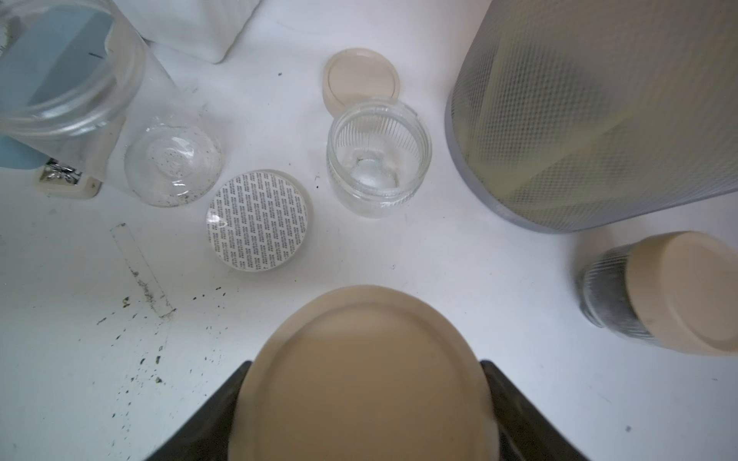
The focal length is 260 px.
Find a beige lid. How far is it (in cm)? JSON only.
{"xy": [361, 79], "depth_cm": 26.9}
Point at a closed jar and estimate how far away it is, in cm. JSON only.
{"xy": [659, 295], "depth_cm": 17.6}
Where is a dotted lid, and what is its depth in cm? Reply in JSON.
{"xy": [259, 222], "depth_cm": 22.1}
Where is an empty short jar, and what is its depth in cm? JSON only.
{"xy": [379, 159], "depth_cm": 26.0}
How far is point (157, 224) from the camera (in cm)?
21.7
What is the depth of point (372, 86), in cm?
26.8
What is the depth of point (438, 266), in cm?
24.0
